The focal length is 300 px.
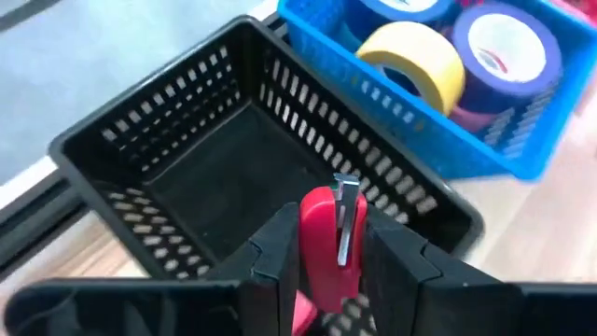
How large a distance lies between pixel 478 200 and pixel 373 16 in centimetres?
12.9

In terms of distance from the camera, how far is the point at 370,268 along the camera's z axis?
8.8 centimetres

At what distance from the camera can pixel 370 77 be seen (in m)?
0.144

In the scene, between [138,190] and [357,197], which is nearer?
[357,197]

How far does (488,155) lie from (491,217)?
7.2 cm

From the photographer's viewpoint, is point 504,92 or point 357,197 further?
point 504,92

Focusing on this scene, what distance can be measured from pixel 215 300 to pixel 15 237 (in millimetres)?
171

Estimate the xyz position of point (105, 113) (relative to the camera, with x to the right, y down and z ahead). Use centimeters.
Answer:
(-8.4, -2.5, 13.0)

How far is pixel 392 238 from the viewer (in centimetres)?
7.7

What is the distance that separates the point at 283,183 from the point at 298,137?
29 millimetres

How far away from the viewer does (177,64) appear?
0.465 ft

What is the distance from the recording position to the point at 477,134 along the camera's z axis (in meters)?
0.180

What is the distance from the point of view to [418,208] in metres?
0.150

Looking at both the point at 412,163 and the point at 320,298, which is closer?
the point at 320,298

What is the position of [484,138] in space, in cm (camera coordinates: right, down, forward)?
(10.6, -1.9, 17.3)

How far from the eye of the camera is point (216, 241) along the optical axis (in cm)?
16.6

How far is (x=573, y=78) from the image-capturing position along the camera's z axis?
0.158m

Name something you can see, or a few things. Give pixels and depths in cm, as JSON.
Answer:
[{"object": "open black basket", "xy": [140, 140], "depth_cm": 15.1}, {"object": "blue bin", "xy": [522, 140], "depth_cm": 15.2}, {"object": "yellow tape roll", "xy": [416, 57], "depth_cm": 14.5}, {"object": "small red staple remover", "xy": [321, 245], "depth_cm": 9.2}]
